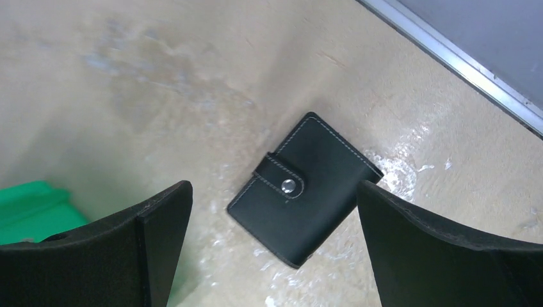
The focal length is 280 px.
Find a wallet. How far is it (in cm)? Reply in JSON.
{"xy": [301, 201], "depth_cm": 21.2}
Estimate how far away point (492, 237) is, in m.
0.075
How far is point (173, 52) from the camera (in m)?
0.218
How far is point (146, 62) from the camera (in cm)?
22.0
